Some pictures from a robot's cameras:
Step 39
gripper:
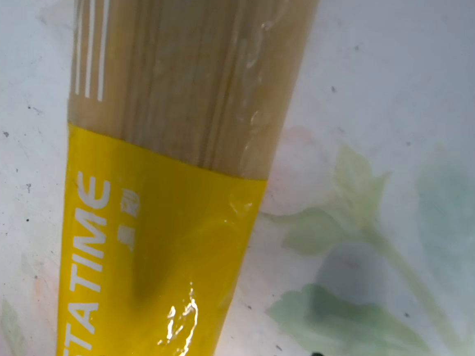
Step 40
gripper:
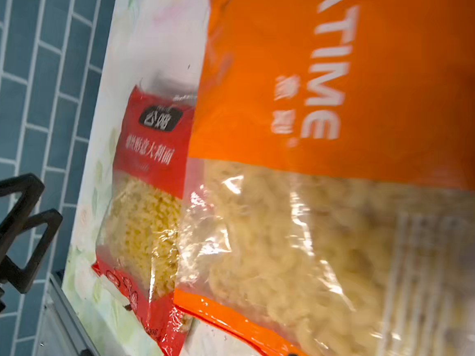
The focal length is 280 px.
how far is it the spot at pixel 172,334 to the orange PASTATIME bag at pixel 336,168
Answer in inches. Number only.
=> 8.0
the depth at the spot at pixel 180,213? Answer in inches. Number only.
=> 8.9
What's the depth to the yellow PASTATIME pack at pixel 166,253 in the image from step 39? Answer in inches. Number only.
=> 3.9
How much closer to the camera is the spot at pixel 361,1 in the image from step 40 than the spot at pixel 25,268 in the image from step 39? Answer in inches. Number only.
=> 1.1
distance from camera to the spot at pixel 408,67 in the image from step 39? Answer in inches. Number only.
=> 3.6
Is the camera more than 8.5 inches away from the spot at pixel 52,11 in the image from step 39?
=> No.
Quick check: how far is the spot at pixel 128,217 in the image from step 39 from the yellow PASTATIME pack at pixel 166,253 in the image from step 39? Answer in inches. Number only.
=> 0.7
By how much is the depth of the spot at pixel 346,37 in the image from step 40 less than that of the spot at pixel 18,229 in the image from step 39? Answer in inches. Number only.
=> 0.9
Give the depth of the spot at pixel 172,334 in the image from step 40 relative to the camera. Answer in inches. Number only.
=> 9.5
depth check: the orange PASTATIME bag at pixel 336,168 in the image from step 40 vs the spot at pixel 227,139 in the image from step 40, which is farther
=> spot at pixel 227,139 in the image from step 40
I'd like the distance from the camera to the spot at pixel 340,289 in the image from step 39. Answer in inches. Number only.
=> 4.1
